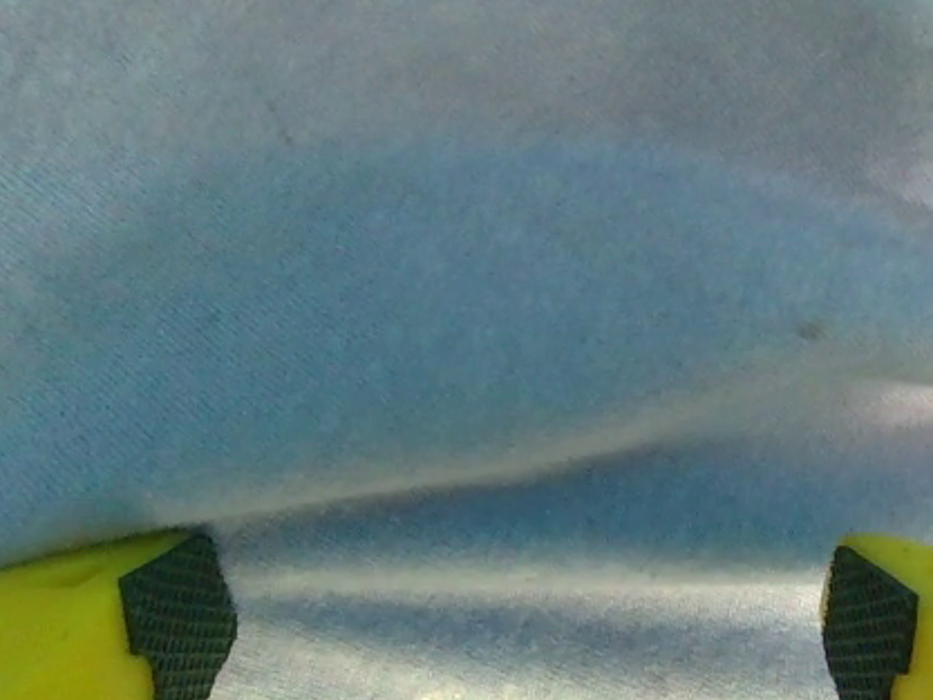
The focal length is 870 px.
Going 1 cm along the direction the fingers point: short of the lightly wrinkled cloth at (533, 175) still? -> Yes
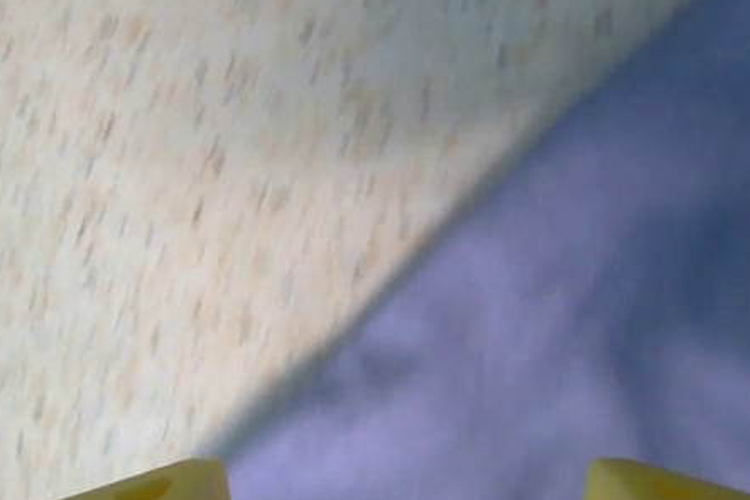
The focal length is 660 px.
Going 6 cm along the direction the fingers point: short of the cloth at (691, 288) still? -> No
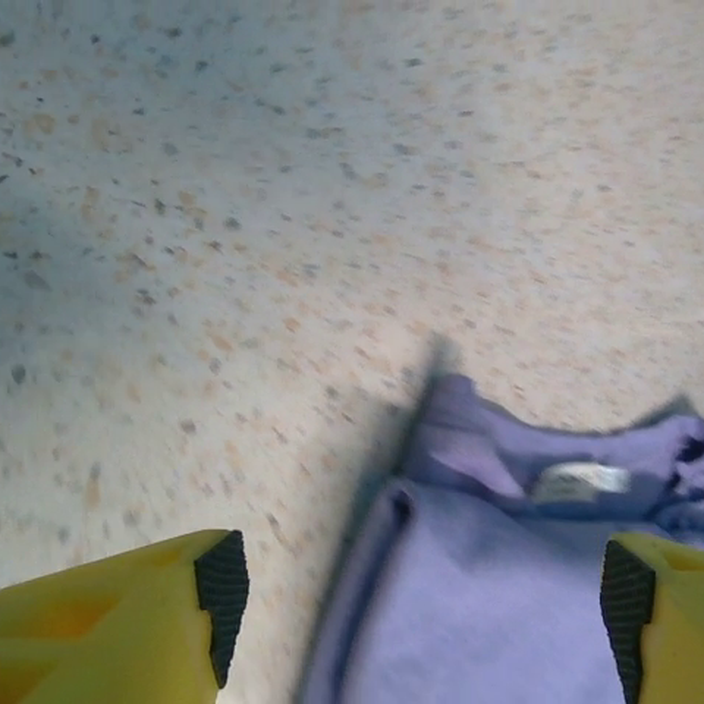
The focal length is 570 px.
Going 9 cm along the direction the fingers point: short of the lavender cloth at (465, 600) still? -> No
